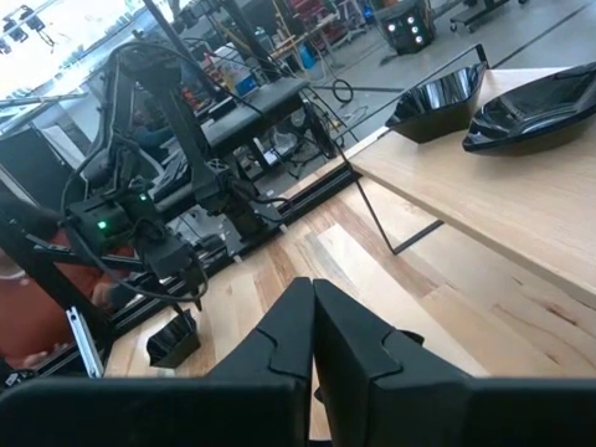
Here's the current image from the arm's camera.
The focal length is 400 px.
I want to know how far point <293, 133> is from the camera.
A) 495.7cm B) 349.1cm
B
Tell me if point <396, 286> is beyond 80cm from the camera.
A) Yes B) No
B
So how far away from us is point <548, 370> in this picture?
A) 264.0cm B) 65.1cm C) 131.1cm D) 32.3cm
D
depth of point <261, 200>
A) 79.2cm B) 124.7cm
A
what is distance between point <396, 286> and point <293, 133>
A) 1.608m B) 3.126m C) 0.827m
B
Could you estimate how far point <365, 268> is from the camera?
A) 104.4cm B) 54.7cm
B
